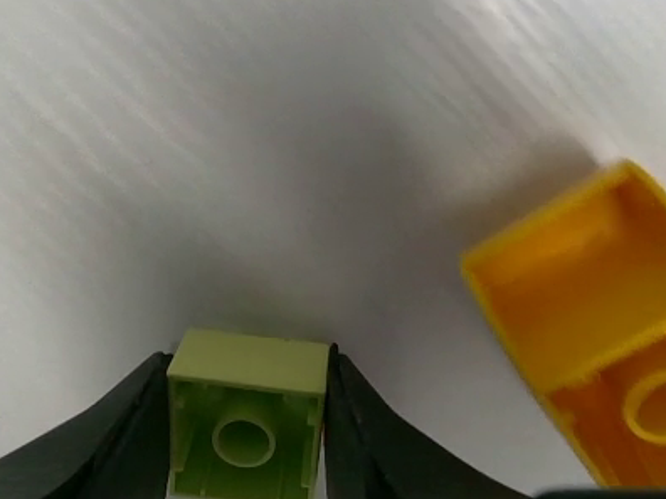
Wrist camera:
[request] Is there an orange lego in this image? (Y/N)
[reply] Y
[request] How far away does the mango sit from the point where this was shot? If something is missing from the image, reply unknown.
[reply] unknown
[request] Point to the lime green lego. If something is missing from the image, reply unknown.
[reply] x=244, y=417
